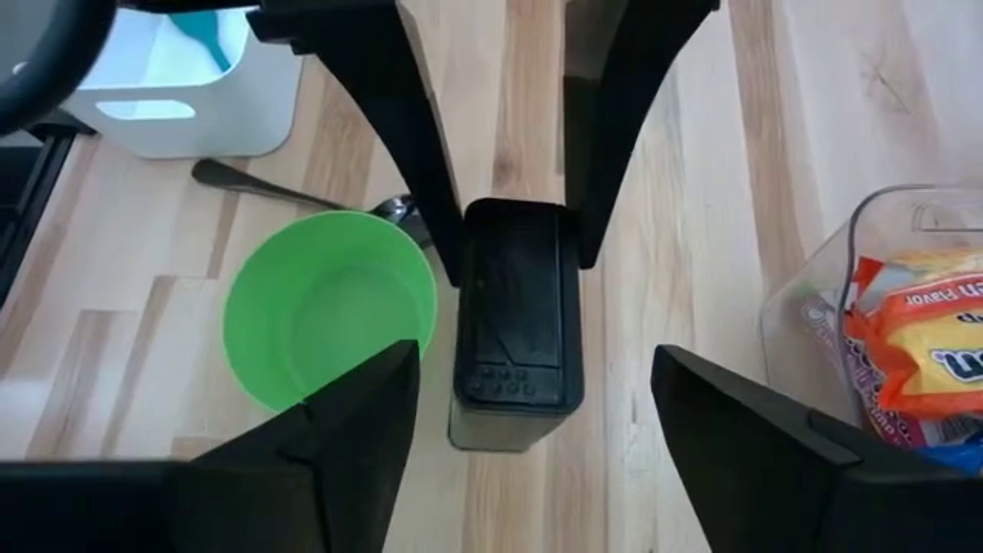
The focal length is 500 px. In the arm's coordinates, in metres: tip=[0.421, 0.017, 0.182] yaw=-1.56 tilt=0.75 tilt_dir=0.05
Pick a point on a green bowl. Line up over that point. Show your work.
Green bowl: pixel (332, 297)
Going straight down, the gripper lands at: (538, 368)
Gap right in the image ~ -0.120 m
Gap up in the image ~ 0.084 m
Image right, in the arm's axes = (cos(yaw), sin(yaw)) = (cos(-1.56), sin(-1.56)) = (0.011, -1.000)
Image up, in the arm's axes = (-sin(yaw), cos(yaw)) = (1.000, 0.011)
Move = gap right * image right + gap up * image up = -0.120 * (0.011, -1.000) + 0.084 * (1.000, 0.011) = (0.083, 0.121) m
New position = tip + move = (0.421, 0.017) + (0.083, 0.121) = (0.504, 0.138) m
Length of the move = sqrt(0.083**2 + 0.121**2) = 0.147 m
Lined up already (within 0.02 m)? 0.147 >= 0.02, so no
